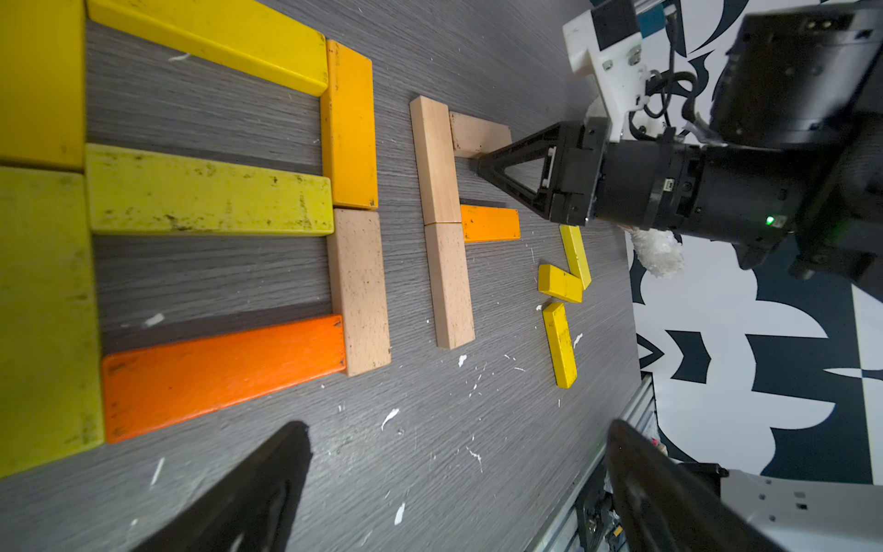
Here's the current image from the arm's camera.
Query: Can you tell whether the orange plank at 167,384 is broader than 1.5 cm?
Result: Yep
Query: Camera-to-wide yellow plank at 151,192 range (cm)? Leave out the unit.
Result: 12.0
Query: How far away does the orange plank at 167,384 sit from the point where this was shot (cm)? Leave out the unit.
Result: 11.9
